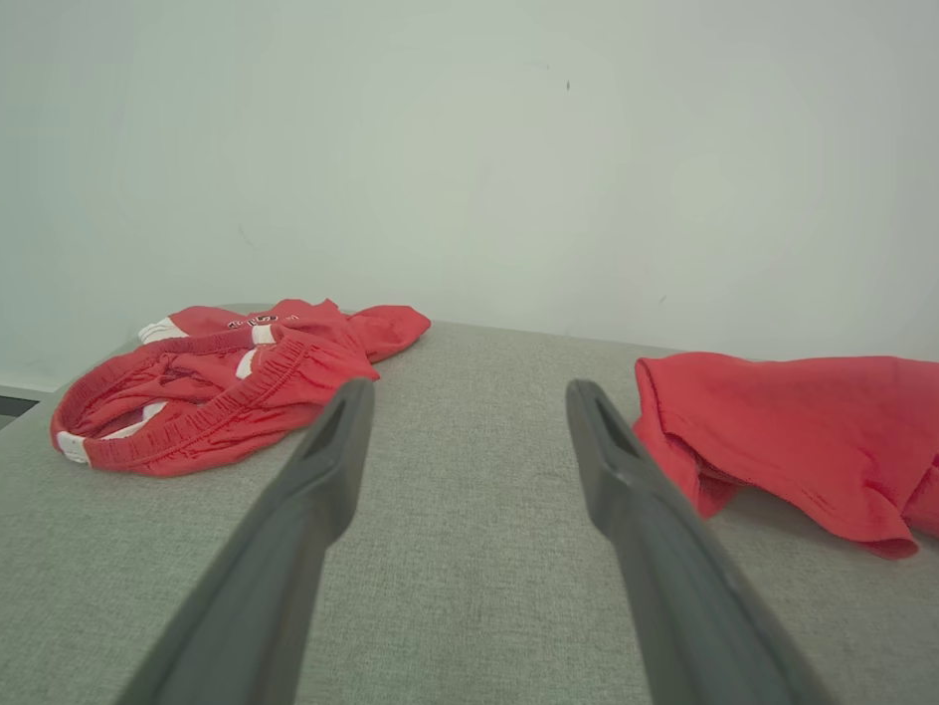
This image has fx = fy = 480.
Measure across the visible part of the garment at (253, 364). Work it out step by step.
True size ≈ 27.1 cm
Opposite edges: (63, 453), (382, 305)
Size in the image = √((382 − 63)² + (453 − 305)²) = 352 px
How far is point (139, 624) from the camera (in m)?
0.209
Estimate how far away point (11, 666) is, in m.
0.190
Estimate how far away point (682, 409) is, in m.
0.278
